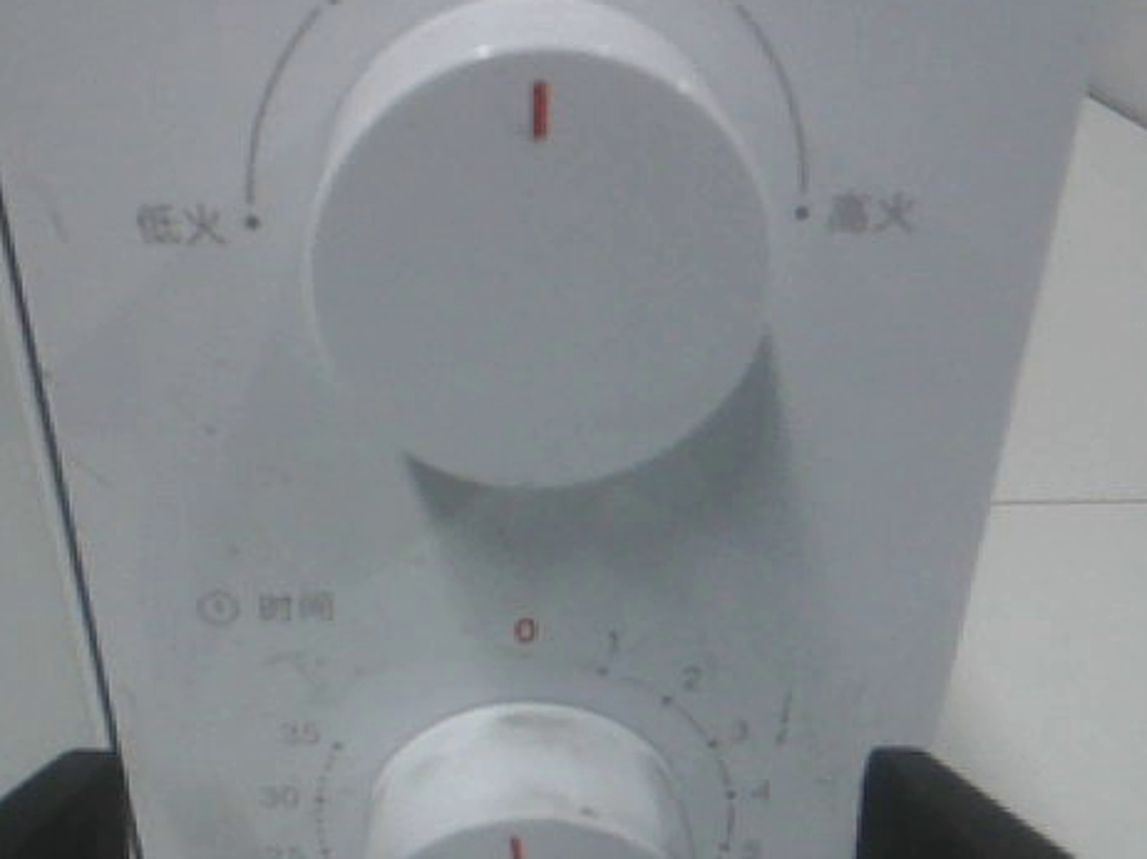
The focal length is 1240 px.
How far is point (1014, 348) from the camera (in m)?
0.116
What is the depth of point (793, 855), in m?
0.149
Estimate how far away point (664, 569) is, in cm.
12.7
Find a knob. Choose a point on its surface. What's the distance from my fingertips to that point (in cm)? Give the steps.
Where the fingertips would meet: at (496, 834), depth ≈ 12.0 cm
Knob: at (535, 249), depth ≈ 9.3 cm
Ahead = object depth - fingertip depth = 9.3 - 12.0 = -2.7 cm
Right of the fingertips ≈ 0.3 cm
Down from the fingertips ≈ -5.1 cm
Distance = sqrt(ahead^2 + right^2 + down^2) = sqrt((-2.7)^2 + 0.3^2 + (-5.1)^2) = 5.8 cm
